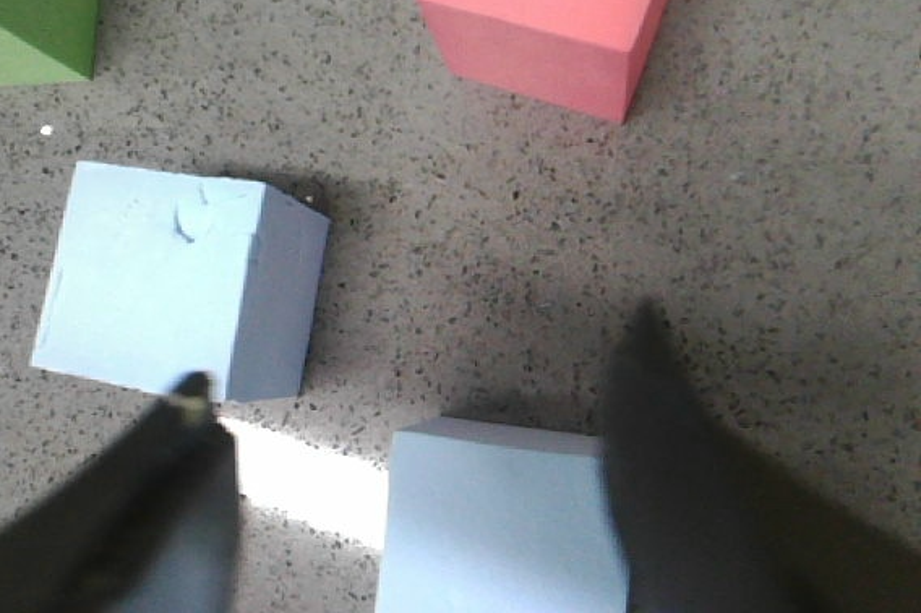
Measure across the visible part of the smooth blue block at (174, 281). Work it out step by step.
True size ≈ 8.0 cm
Edges: (56, 261), (313, 306)
Size in the image = √((313 − 56)² + (306 − 261)²) = 261 px
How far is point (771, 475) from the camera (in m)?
0.081
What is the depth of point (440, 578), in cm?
18.2
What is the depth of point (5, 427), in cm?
28.8
